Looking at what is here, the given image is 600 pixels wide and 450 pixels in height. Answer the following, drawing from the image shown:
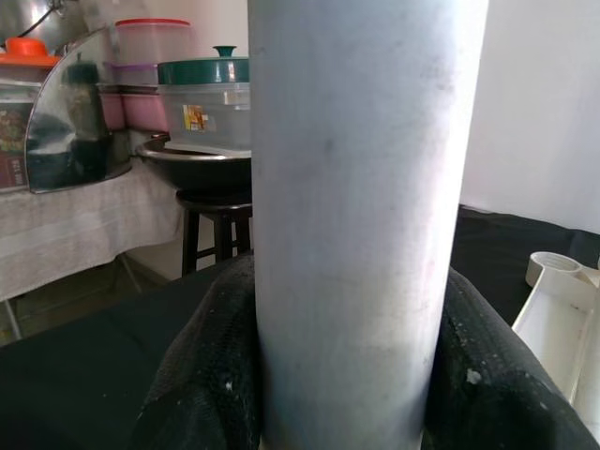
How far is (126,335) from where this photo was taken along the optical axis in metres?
0.392

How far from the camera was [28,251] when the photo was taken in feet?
2.732

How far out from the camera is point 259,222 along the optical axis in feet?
0.202

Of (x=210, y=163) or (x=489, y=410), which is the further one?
(x=210, y=163)

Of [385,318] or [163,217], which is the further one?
[163,217]

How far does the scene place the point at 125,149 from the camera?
1011 mm

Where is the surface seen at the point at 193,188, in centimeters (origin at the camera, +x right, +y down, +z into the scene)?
(-25.2, -7.4, 86.3)

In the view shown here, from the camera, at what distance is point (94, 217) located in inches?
36.37

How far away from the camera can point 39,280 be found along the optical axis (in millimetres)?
858

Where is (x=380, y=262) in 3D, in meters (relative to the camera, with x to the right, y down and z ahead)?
(0.011, 0.006, 0.055)

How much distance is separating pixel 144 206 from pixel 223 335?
104.2cm

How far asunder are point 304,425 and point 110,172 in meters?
1.039

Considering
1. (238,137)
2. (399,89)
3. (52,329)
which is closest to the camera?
(399,89)

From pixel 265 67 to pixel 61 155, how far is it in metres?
0.976

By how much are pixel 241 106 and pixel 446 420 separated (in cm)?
76.8

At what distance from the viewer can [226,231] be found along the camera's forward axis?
0.905 meters

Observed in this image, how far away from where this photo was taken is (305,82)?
0.175 feet

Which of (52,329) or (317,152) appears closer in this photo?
(317,152)

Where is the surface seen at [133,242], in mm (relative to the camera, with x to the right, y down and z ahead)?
(-457, 57, 1010)

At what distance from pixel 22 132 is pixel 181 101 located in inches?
13.79

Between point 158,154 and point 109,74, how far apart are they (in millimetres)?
345

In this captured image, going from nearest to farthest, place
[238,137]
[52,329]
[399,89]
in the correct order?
[399,89] → [52,329] → [238,137]

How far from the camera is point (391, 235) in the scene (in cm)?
5.5
